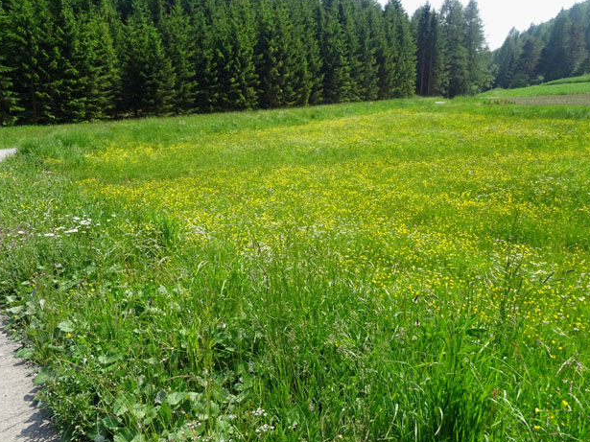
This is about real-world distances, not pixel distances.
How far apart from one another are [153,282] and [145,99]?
168 ft

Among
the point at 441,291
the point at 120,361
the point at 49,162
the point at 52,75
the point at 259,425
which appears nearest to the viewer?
the point at 259,425

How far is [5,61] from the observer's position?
1616 inches

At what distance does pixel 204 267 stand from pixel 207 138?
21.5 meters

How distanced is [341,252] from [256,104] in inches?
2143

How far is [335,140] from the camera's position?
22.9m

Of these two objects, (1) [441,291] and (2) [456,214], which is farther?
(2) [456,214]

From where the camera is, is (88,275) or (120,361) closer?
(120,361)

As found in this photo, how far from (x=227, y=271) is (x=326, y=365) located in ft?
5.91

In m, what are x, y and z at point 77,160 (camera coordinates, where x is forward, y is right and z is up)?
(16.32, -8.91, 2.49)

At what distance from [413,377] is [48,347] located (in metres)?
3.36

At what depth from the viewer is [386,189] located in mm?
12168

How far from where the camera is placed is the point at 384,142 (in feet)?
69.9

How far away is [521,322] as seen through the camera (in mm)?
3632

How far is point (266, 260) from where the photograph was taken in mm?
4654

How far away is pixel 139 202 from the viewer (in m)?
9.13

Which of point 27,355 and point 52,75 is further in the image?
point 52,75

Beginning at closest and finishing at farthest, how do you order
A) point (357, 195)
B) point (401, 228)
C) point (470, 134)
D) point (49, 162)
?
1. point (401, 228)
2. point (357, 195)
3. point (49, 162)
4. point (470, 134)

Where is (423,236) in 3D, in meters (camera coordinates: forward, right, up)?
(8.00, 2.55, -0.30)

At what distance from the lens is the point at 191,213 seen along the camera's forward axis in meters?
8.99

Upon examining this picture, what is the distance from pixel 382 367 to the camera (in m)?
2.80

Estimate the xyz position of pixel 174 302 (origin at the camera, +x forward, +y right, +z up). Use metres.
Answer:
(4.05, -1.21, -0.81)

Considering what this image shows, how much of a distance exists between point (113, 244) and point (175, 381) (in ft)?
11.4
